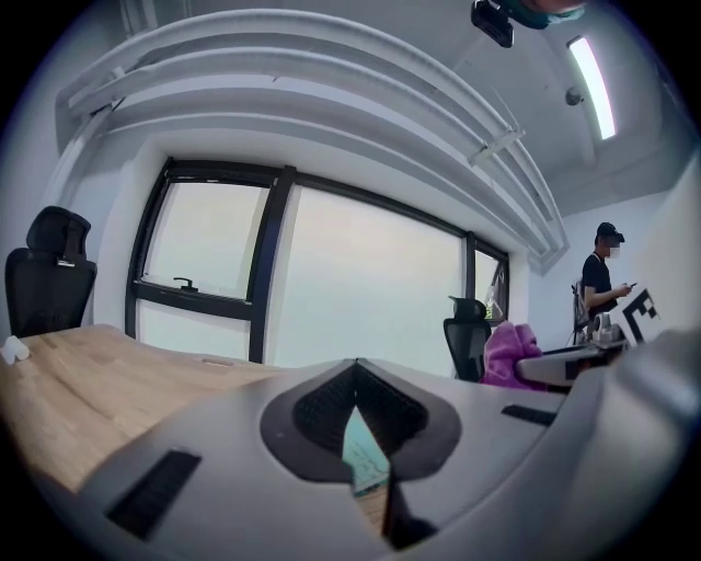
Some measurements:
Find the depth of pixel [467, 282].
131.9 centimetres.
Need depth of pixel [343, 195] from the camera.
107.2 centimetres.
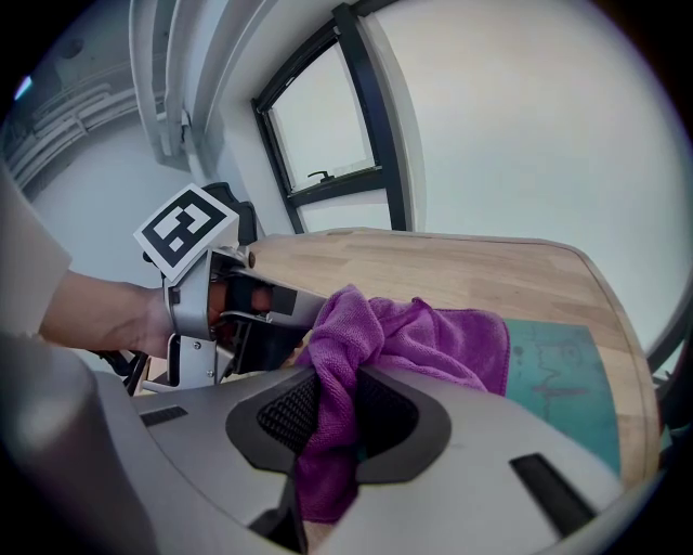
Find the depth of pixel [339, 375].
8.4 centimetres.
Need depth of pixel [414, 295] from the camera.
21.6 centimetres.
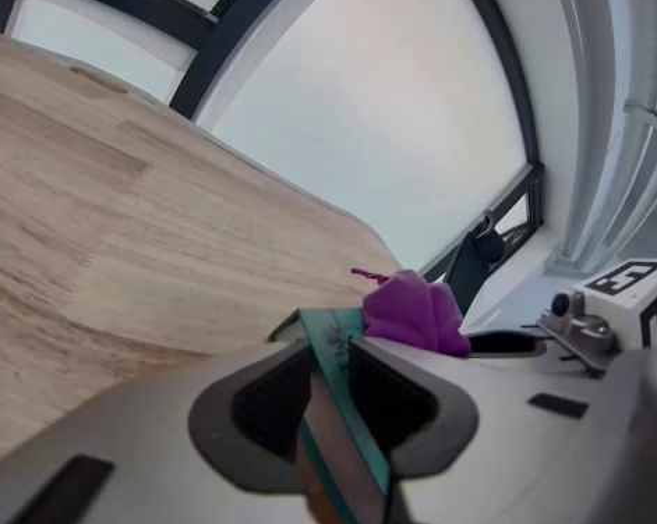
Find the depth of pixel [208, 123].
54.6 centimetres.
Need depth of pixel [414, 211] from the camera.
106.8 centimetres.
